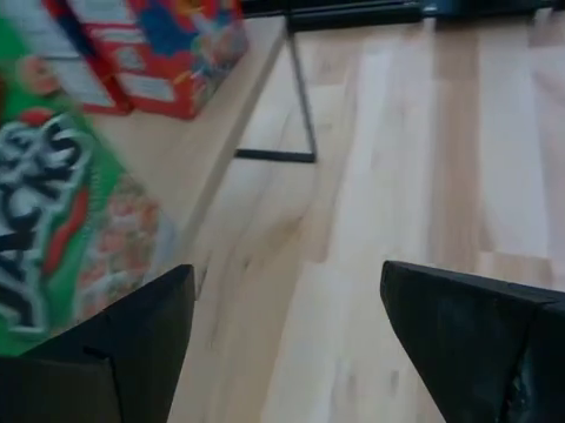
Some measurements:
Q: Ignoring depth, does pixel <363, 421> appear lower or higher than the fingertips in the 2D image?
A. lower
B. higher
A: A
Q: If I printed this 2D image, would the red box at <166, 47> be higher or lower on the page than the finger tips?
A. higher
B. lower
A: A
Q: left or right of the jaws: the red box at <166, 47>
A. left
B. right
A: A
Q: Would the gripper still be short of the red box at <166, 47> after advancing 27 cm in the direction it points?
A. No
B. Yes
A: A
